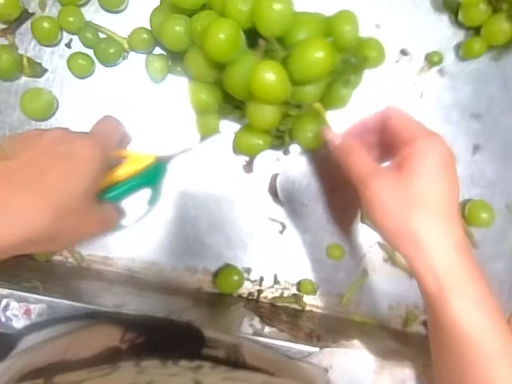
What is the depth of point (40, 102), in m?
0.370
